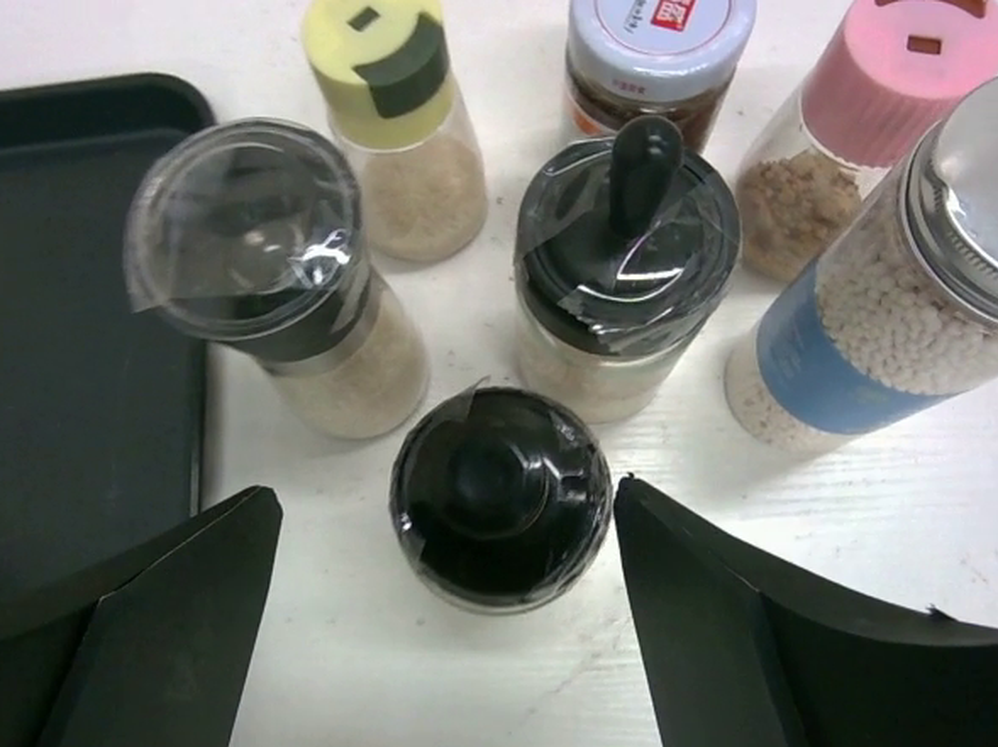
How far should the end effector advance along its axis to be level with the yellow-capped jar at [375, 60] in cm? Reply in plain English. The yellow-capped jar at [375, 60] is 13.8 cm ahead.
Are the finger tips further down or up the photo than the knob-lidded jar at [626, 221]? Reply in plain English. The finger tips are further down in the photo.
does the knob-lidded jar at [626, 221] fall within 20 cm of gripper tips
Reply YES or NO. YES
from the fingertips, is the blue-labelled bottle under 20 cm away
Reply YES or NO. YES
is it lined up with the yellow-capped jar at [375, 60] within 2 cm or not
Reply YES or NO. NO
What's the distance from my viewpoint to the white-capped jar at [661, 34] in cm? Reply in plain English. Its depth is about 21.6 cm.
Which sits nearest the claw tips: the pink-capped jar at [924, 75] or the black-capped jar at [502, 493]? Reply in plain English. The black-capped jar sits closer.
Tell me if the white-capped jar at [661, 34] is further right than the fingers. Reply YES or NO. YES
